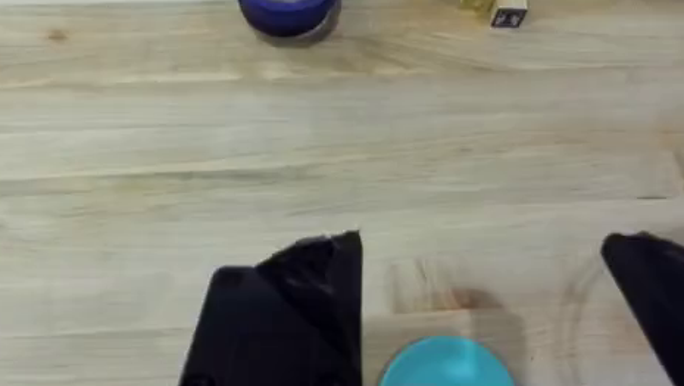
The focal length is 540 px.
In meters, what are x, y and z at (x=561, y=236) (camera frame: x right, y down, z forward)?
(0.198, 0.039, 0.474)

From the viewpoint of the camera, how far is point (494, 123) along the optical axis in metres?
0.510

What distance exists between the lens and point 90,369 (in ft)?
1.436

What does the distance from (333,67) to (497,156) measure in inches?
7.13

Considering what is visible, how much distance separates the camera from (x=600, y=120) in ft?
1.678

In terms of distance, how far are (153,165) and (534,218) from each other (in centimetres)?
35.0

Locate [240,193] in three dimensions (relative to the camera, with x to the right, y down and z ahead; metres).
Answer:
(-0.091, 0.001, 0.487)

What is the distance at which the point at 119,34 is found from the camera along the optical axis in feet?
1.766

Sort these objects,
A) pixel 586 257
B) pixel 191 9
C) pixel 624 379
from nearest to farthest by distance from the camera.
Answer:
pixel 624 379 < pixel 586 257 < pixel 191 9

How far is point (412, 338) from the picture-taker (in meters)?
0.446

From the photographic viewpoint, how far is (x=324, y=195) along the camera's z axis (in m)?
0.486

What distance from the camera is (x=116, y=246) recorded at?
0.470m

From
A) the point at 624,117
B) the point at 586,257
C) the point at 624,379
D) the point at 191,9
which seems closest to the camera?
the point at 624,379

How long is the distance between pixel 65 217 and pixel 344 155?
9.93 inches

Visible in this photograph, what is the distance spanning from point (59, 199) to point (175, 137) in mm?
113

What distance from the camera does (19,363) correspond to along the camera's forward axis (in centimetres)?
43.9

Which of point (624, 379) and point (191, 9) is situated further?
point (191, 9)

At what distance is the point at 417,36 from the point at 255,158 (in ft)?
0.670

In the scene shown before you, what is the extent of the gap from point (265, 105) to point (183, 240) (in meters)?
0.148

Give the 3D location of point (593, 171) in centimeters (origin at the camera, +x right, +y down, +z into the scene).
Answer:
(23.6, -2.0, 49.5)

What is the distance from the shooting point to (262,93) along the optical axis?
519 mm

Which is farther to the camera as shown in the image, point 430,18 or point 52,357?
point 430,18
